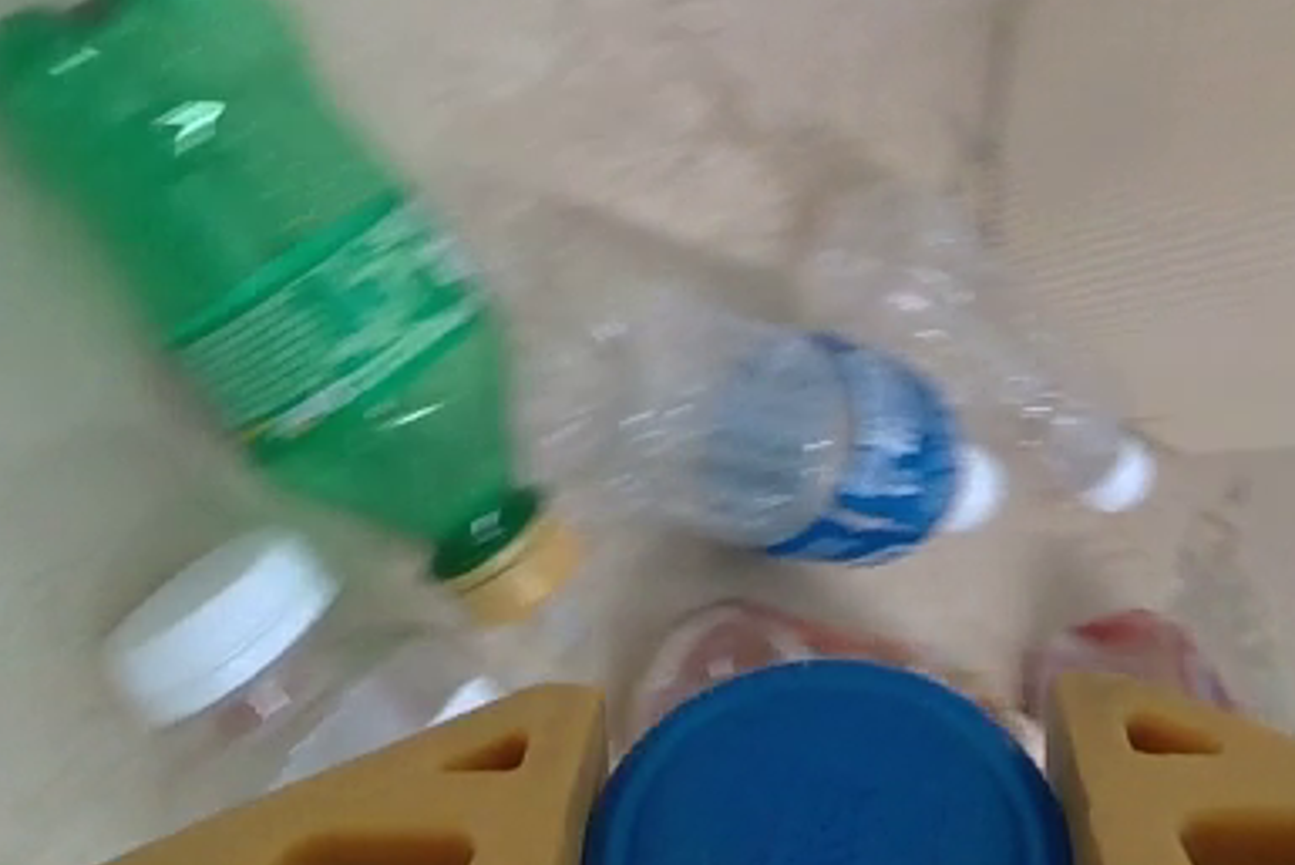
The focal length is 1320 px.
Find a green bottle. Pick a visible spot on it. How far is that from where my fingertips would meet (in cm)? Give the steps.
Where the fingertips would meet: pixel (818, 739), depth ≈ 9.4 cm
Green bottle: pixel (317, 304), depth ≈ 25.5 cm
Ahead = object depth - fingertip depth = 25.5 - 9.4 = 16.1 cm
Right of the fingertips ≈ -9.6 cm
Down from the fingertips ≈ -2.6 cm
Total distance = sqrt(ahead^2 + right^2 + down^2) = sqrt(16.1^2 + (-9.6)^2 + (-2.6)^2) = 18.9 cm
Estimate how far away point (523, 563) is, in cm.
29.1
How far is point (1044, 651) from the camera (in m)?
0.488
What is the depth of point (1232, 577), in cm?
62.8
